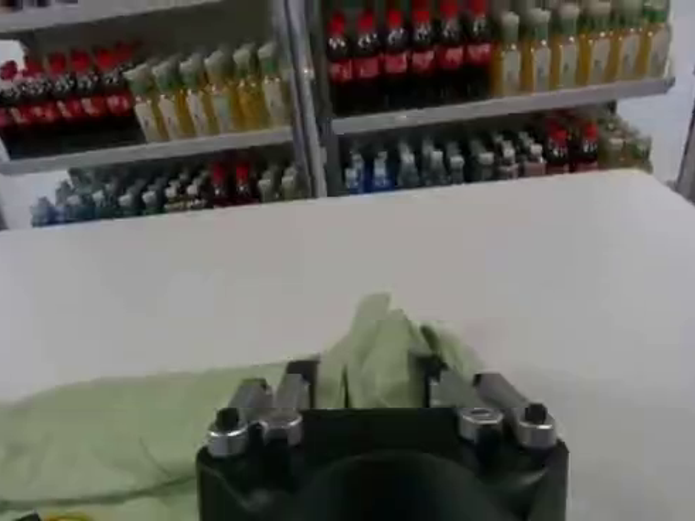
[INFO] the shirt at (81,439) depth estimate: 12 inches
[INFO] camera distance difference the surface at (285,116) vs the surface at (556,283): 35 inches
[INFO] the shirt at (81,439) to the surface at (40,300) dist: 9 inches
